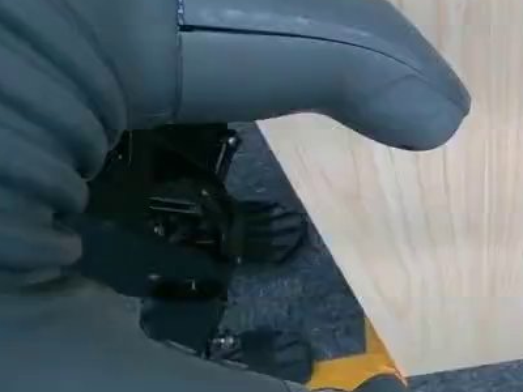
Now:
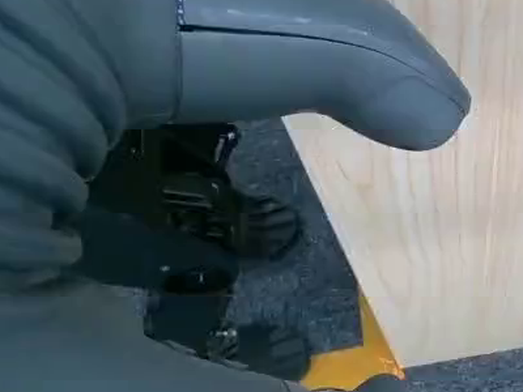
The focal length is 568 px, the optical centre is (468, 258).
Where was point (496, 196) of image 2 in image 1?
[490, 206]
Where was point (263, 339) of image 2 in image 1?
[266, 344]
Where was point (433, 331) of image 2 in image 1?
[434, 340]
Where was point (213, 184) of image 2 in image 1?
[204, 192]
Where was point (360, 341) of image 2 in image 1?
[363, 349]
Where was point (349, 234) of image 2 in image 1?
[339, 243]
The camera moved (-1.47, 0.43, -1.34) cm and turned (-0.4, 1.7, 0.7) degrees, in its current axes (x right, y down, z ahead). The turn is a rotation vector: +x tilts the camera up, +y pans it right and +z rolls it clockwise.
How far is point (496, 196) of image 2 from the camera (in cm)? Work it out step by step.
Match in image 1: (490, 206)
Lens distortion: small
Corrected for the turn = (490, 206) rotated by (0.4, -1.7, -0.7) degrees = (472, 202)
Disparity in x = 472 − 496 = -24 px
Pixels from centre = 472 − 468 = 4 px
Depth = (focal length × move right − pixels from centre × move ahead) ÷ disparity = (568 × (-1.47) − 4 × (-1.34)) ÷ (-24) = (-834.96 − (-5.36)) ÷ (-24) = -829.6 ÷ (-24) = 34.6 cm
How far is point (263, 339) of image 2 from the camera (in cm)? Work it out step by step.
Match in image 1: (266, 344)
Lens distortion: small
Corrected for the turn = (266, 344) rotated by (0.4, -1.7, -0.7) degrees = (248, 343)
Disparity in x = 248 − 263 = -15 px
Pixels from centre = 248 − 468 = -220 px
Depth = (focal length × move right − pixels from centre × move ahead) ÷ disparity = (568 × (-1.47) − (-220) × (-1.34)) ÷ (-15) = (-834.96 − 294.8) ÷ (-15) = -1129.76 ÷ (-15) = 75.3 cm
